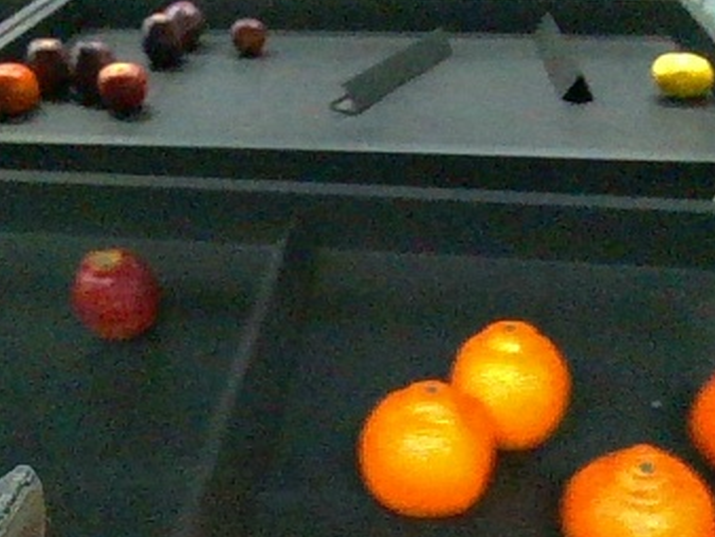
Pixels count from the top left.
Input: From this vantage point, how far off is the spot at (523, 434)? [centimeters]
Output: About 64.2 cm from the camera.
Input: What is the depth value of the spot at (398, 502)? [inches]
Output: It's about 23.0 in away.
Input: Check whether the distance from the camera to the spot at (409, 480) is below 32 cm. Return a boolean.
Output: False
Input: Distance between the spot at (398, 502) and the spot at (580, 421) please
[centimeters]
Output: Best guess: 20.1 cm.
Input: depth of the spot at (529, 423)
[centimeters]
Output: Estimated at 63.9 cm.
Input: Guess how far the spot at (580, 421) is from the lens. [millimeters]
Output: I'd say 705 mm.
